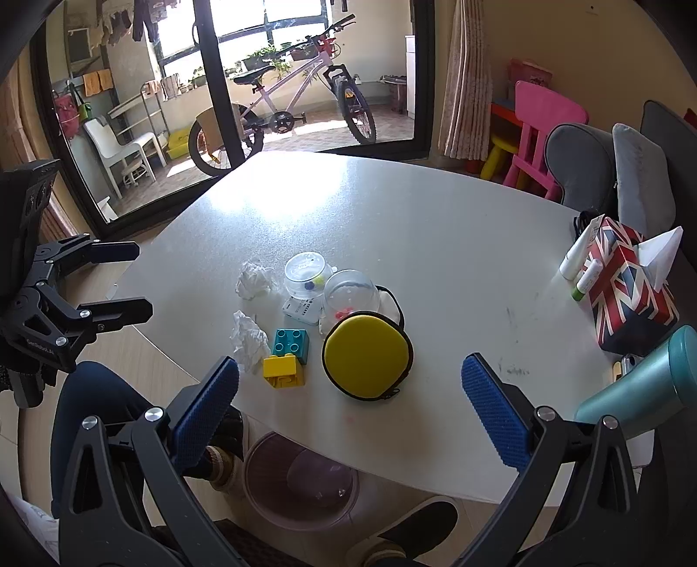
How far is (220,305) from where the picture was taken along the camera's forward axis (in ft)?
1.051

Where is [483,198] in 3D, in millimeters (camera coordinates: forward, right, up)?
(432, 249, 155)

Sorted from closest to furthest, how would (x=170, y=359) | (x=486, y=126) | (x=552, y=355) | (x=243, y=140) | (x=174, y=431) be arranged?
(x=174, y=431) < (x=552, y=355) < (x=170, y=359) < (x=486, y=126) < (x=243, y=140)

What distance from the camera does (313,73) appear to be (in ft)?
4.155

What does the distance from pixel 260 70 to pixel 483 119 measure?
50.60 inches

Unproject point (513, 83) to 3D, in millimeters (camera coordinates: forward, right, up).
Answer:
(961, 919, 1108)

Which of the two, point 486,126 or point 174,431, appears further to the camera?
point 486,126

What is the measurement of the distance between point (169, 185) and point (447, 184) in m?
2.110

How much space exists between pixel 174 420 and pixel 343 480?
606mm

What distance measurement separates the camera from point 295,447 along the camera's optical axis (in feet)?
1.728

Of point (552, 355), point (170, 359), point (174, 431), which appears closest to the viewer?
point (174, 431)

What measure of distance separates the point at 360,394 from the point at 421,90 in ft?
5.152

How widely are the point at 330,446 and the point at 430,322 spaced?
165 mm

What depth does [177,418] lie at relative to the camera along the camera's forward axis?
0.215 feet

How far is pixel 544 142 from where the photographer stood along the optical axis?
74.6 centimetres

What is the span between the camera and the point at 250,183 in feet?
1.757

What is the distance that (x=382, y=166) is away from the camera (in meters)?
0.526

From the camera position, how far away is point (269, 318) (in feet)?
0.992

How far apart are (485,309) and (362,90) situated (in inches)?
109.48

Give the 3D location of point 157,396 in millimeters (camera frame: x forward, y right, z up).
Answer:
(667, -639, -380)

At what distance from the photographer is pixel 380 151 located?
1437mm

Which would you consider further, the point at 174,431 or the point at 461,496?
the point at 461,496

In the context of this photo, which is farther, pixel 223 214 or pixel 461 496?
pixel 223 214

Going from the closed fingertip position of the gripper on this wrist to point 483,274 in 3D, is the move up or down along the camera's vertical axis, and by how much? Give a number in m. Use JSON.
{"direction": "up", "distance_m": 0.048}

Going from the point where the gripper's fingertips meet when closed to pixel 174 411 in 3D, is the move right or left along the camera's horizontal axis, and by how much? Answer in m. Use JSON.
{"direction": "left", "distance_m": 0.059}

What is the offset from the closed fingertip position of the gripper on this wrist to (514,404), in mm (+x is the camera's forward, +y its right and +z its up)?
(-58, 55, -5)

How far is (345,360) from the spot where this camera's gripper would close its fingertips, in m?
0.099
